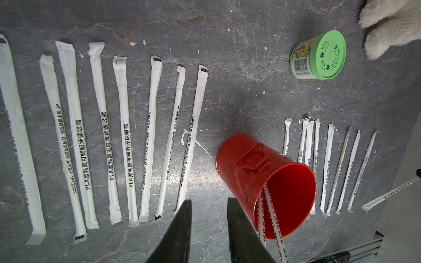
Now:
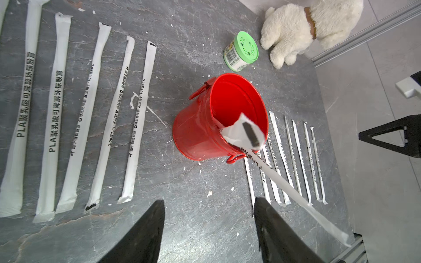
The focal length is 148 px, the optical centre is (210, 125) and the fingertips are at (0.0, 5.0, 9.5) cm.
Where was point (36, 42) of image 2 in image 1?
[104, 98]
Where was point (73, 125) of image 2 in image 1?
[141, 165]
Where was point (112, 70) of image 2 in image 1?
[165, 110]
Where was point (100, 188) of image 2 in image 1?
[162, 206]
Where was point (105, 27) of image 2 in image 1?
[157, 64]
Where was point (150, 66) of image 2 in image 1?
[200, 99]
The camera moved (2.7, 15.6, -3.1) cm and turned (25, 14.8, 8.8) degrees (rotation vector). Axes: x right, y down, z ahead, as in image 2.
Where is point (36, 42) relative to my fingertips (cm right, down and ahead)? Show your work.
Same point in image 1: (104, 98)
Lens distortion: small
Corrected for the turn = (104, 98) rotated by (-25, -14.8, -8.8) degrees = (25, 192)
Parallax in y = 192 - 42 = 150 px
Pixels from centre = 192 - 125 = 67 px
Depth = (focal length * move down - pixels from centre * move ahead) / parallax = (148 * 15.6 - 67 * (-3.1)) / 150 = (2308.8 - (-207.7)) / 150 = 2516.5 / 150 = 16.8 cm
Right of the camera: about -19.9 cm
Down from the camera: about -8.9 cm
Offset = (right, down, depth) - fingertips = (-19.9, -8.9, 16.8) - (0.0, 5.0, 9.5) = (-19.9, -13.9, 7.3) cm
Is that point where the fingertips would close? no
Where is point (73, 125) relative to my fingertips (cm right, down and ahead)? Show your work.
Same point in image 1: (141, 165)
Lens distortion: small
Corrected for the turn = (141, 165) rotated by (-25, -14.8, -8.8) degrees = (69, 292)
Parallax in y = 292 - 125 = 167 px
Pixels from centre = 292 - 125 = 167 px
Depth = (focal length * move down - pixels from centre * move ahead) / parallax = (148 * 15.6 - 167 * (-3.1)) / 167 = (2308.8 - (-517.7)) / 167 = 2826.5 / 167 = 16.9 cm
Right of the camera = (x - centre x) * depth / focal length = (73 - 210) * 16.9 / 148 = -15.6 cm
Down from the camera = (y - centre y) * depth / focal length = (125 - 125) * 16.9 / 148 = 0.0 cm
Offset = (right, down, depth) - fingertips = (-15.6, 0.0, 16.9) - (0.0, 5.0, 9.5) = (-15.6, -5.0, 7.4) cm
Is that point where the fingertips would close? no
